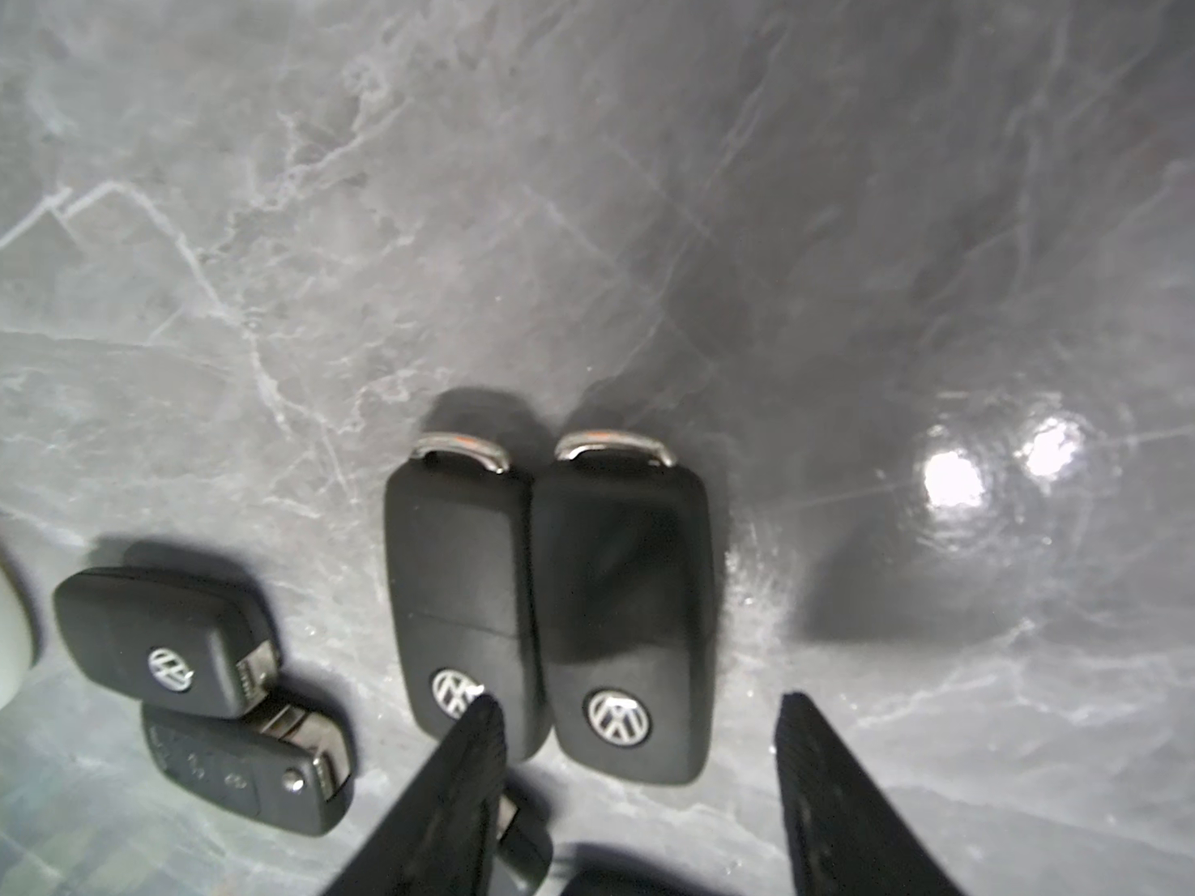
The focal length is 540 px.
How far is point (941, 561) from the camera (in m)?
0.10
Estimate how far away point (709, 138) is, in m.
0.08
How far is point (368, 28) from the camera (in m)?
0.09
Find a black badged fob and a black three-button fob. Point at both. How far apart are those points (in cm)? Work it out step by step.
Black badged fob: pixel (170, 637), depth ≈ 13.7 cm
Black three-button fob: pixel (267, 765), depth ≈ 14.4 cm
Offset in the image plane ≈ 4.0 cm
Depth offset = 14.4 − 13.7 = 0.7 cm
Total distance = √(offset in the image plane² + depth offset²) = √(4.0² + 0.7²) = 4.1 cm
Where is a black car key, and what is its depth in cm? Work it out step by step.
Position in the image: (618, 515)
Edge pixels: (616, 431), (634, 779)
Apparent size = √((634 − 616)² + (779 − 431)²) = 348 px
Actual size ≈ 6.4 cm
Depth = focal length × actual size / apparent size = 540 × 6.4 / 348 = 9.9 cm
